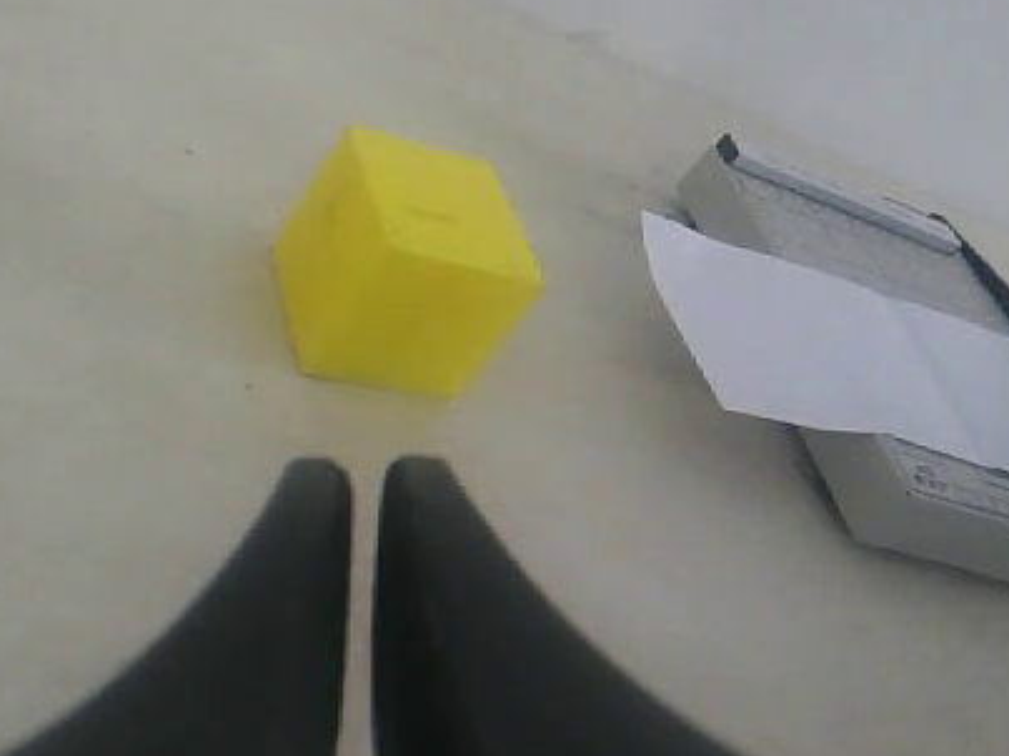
The real width of the yellow cube at x=404, y=261 is roughly 9.1 cm.
The depth of the white paper at x=875, y=359 is 53.2 cm.
The distance from the camera to the yellow cube at x=404, y=261 is 36.5 cm.
